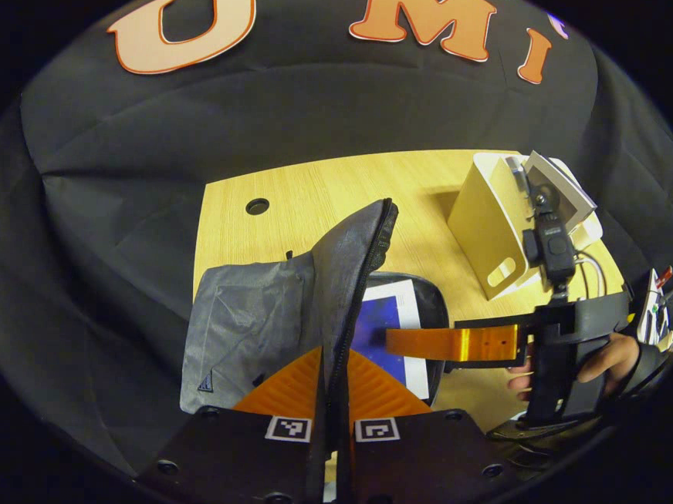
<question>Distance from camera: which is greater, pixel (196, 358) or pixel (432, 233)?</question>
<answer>pixel (432, 233)</answer>
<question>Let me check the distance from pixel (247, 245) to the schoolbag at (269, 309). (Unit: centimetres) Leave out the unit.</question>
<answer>17.3</answer>
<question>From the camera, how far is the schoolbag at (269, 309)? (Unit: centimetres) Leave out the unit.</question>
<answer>35.7</answer>
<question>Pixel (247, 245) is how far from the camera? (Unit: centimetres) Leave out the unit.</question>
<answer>46.3</answer>
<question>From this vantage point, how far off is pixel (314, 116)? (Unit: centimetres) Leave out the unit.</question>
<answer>47.1</answer>
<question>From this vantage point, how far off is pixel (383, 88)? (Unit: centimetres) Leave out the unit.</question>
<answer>43.5</answer>
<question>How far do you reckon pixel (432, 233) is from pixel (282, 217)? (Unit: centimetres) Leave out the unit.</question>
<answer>31.7</answer>
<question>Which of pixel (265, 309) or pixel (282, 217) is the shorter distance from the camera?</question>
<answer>pixel (265, 309)</answer>
